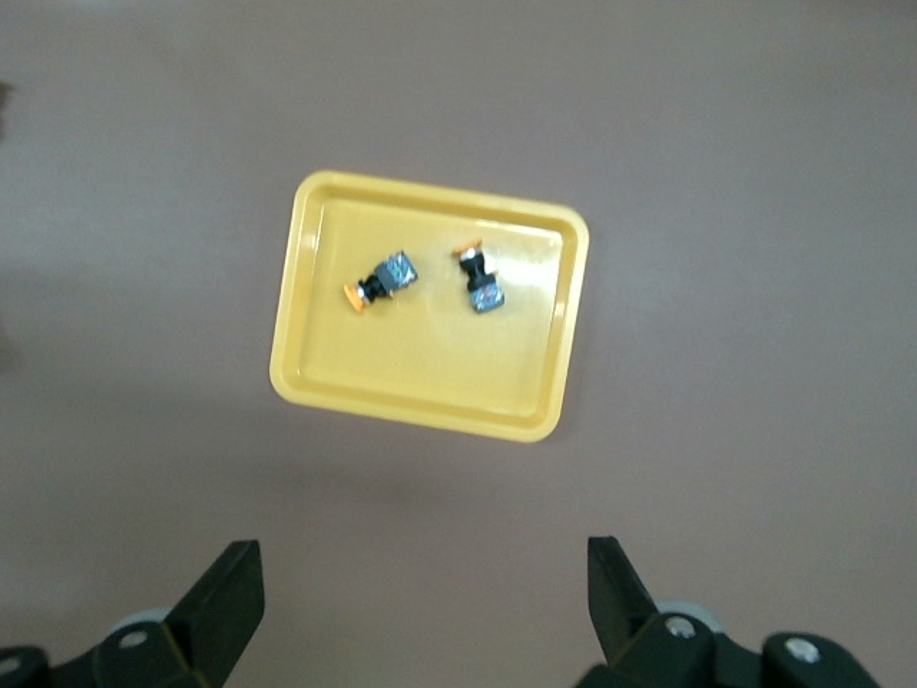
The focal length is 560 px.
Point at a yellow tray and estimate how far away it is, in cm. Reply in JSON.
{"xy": [419, 359], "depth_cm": 64.9}
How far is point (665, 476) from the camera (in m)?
0.637
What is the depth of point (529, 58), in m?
0.632
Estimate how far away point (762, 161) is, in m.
0.620
